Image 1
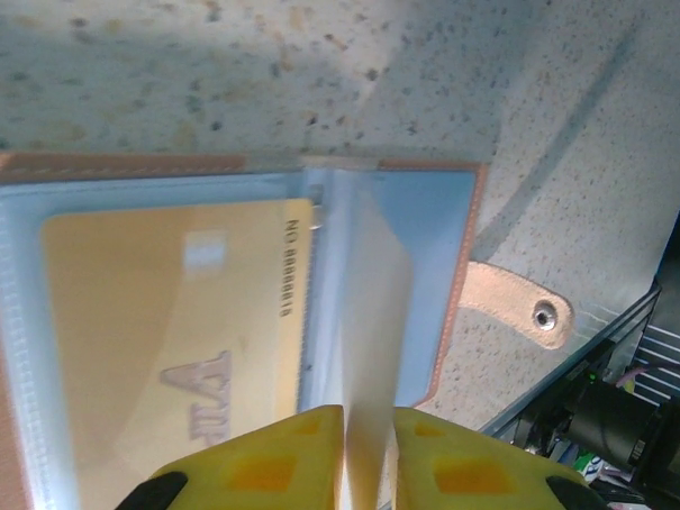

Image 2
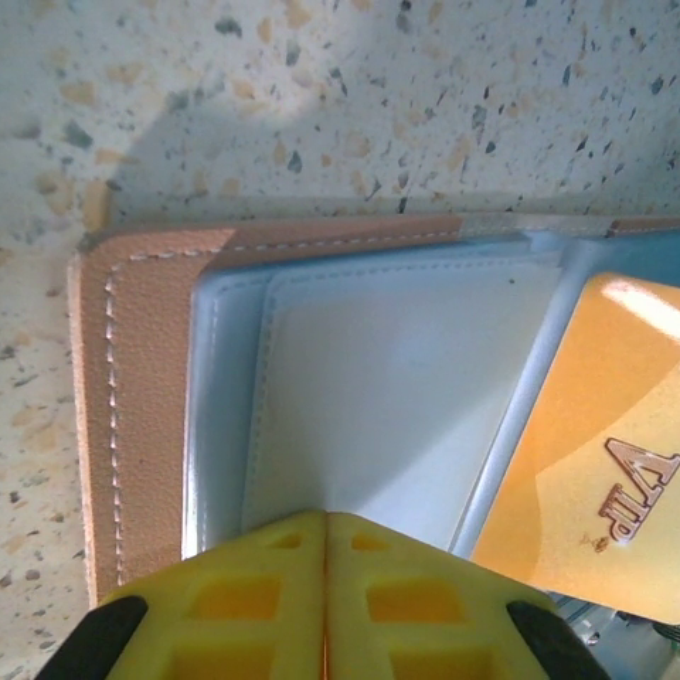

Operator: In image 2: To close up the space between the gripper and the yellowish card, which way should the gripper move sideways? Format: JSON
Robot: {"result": "right"}
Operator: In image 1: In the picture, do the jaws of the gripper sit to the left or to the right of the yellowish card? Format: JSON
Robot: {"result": "right"}
